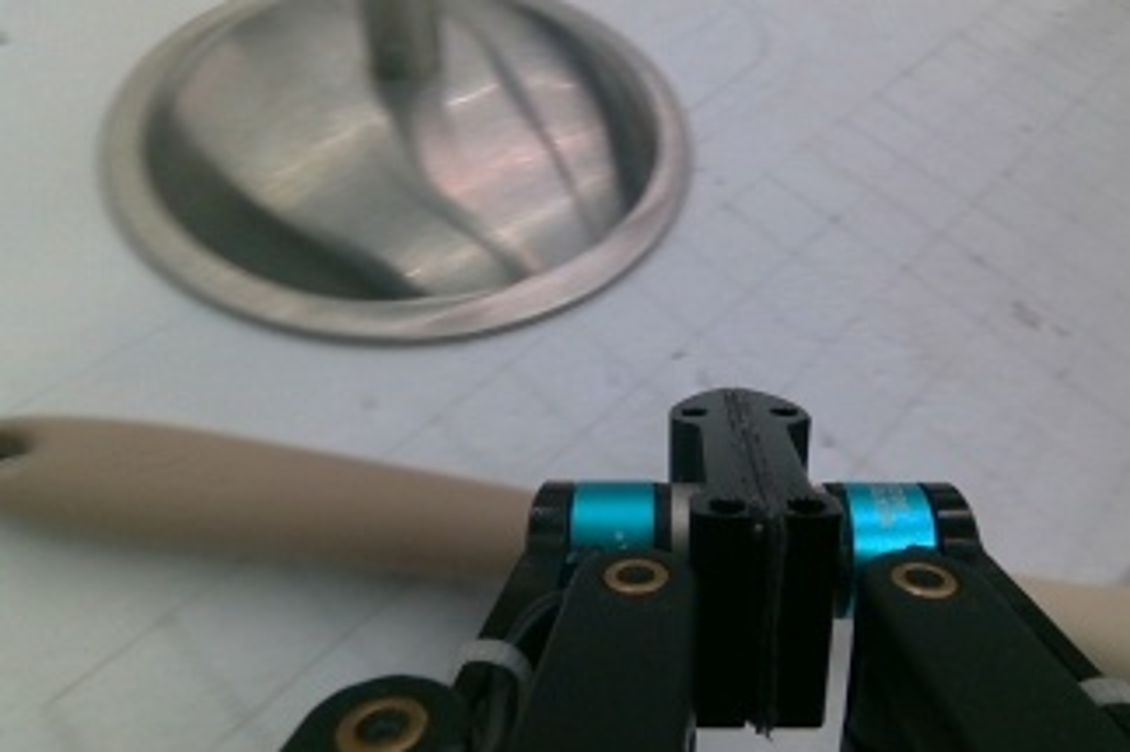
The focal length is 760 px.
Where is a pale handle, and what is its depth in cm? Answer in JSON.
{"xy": [145, 480], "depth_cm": 12.7}
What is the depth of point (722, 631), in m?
0.074
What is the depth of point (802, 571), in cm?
7.1
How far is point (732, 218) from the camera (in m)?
0.203
